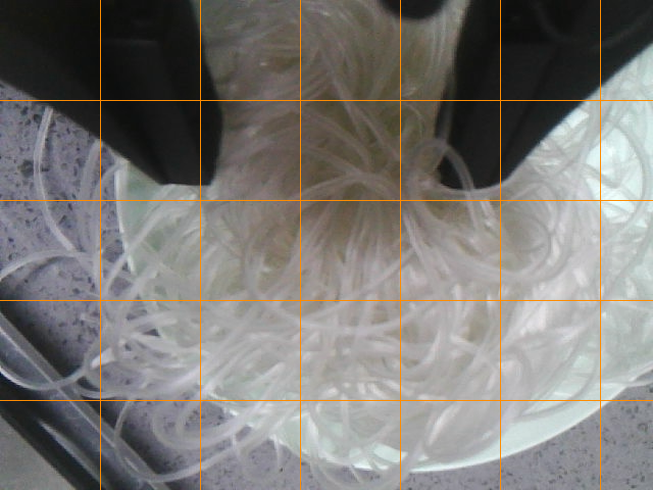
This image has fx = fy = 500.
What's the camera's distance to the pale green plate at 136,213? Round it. around 14cm
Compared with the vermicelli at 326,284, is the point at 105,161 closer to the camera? no
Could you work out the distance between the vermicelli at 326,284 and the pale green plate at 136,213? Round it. around 6cm
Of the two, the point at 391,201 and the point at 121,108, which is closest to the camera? the point at 121,108
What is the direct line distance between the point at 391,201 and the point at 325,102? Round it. around 3cm
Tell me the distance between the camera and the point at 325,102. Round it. around 12cm
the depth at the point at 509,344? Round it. around 13cm
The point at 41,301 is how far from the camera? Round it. around 17cm
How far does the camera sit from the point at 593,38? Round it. around 7cm
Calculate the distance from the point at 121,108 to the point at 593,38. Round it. around 7cm
